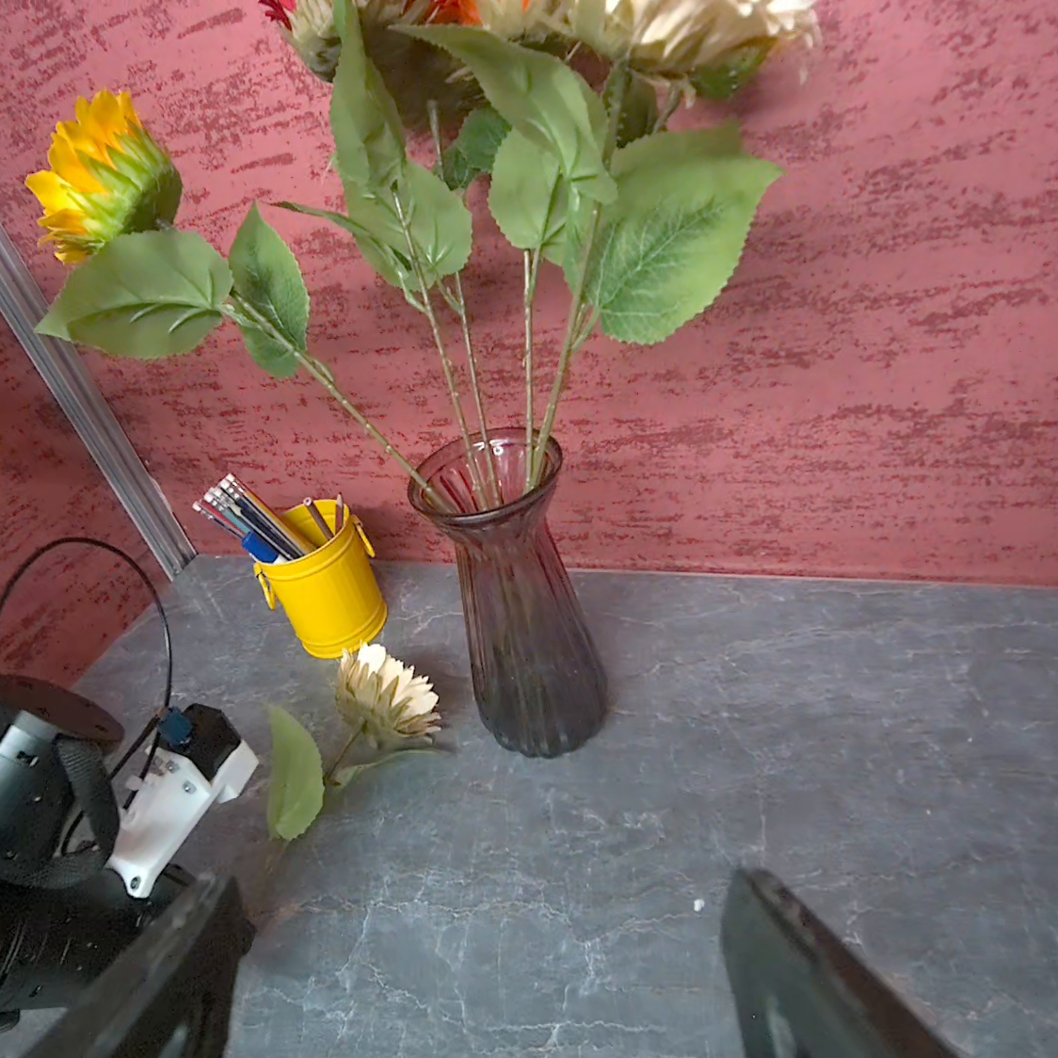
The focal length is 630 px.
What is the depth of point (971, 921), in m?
0.34
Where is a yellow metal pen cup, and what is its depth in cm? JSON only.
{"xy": [325, 585], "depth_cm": 57.9}
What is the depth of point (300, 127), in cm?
49.0
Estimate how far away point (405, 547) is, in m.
0.74
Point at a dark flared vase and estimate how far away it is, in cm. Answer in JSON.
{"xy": [537, 672], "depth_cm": 43.2}
